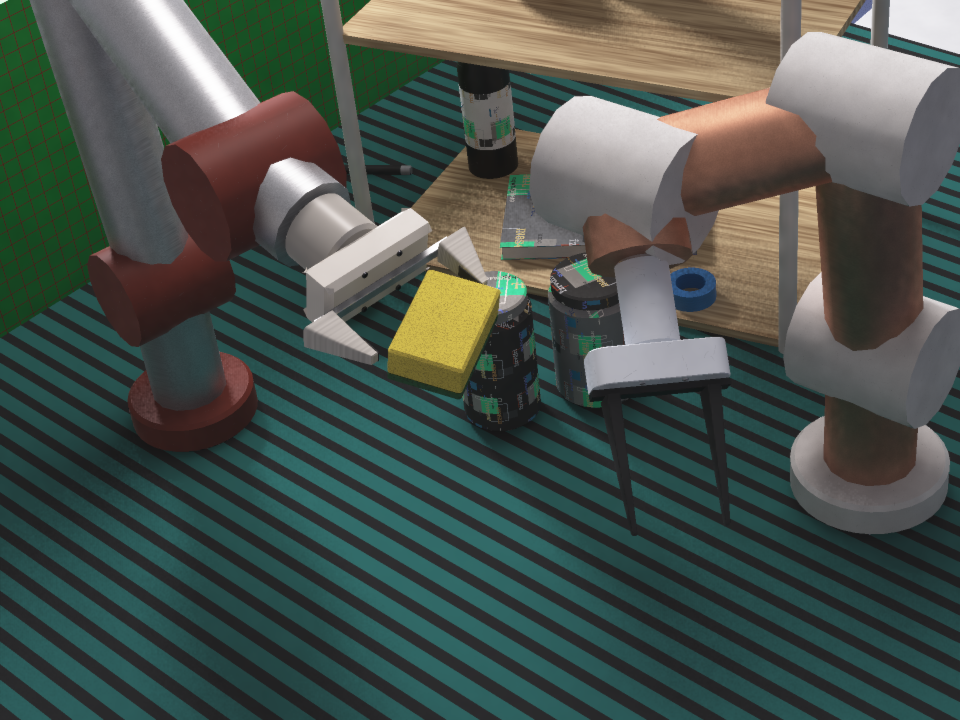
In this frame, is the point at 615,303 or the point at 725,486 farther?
the point at 615,303

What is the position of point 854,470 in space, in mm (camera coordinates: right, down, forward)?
(337, 99, 1604)

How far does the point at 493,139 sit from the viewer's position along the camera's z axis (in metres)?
2.086

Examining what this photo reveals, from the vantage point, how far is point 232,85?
4.554 feet

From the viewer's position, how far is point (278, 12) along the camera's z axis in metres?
2.238

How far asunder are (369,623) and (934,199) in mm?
855

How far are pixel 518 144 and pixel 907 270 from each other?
80.3cm

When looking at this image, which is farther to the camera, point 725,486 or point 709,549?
point 709,549

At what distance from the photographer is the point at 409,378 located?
1.270 metres

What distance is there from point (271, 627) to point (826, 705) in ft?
1.606

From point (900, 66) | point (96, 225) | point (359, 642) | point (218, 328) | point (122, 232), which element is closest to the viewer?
point (900, 66)

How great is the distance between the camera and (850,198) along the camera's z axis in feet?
4.585

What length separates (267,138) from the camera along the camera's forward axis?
134.5 centimetres

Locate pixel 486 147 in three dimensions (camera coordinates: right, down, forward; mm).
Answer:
(8, -249, 2093)

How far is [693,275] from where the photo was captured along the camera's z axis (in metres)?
1.901

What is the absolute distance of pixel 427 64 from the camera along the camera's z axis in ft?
8.161

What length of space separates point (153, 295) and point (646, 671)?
580 mm
